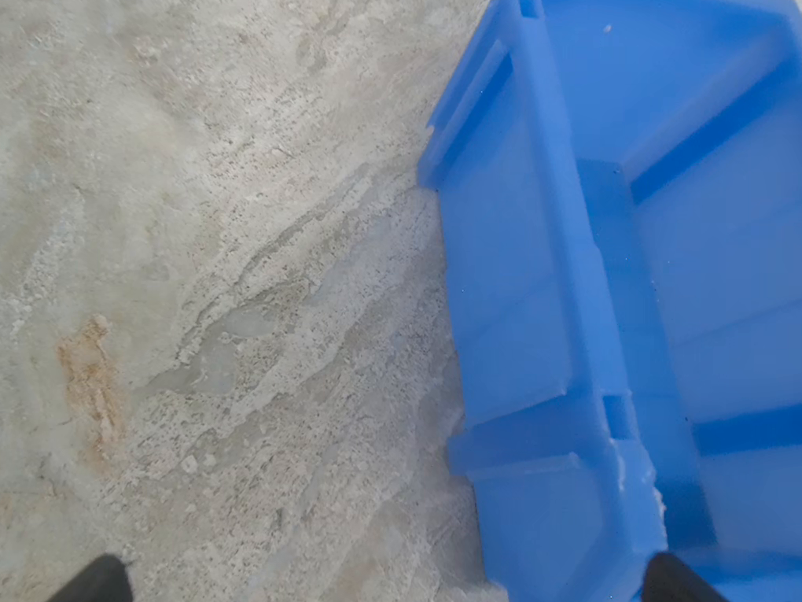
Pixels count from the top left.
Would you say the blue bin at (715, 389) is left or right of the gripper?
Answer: In the photo, the blue bin at (715, 389) is found to the right of the gripper.
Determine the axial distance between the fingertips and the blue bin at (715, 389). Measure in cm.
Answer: In the gripper's forward direction, the gap from the tips to the blue bin at (715, 389) measures 14.9 centimeters.
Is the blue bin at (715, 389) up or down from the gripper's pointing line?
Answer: In the end effector's frame, pointing straight at the blue bin at (715, 389) requires the gripper to move down.
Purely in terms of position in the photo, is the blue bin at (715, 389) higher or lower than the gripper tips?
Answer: The blue bin at (715, 389) is higher in the photo.
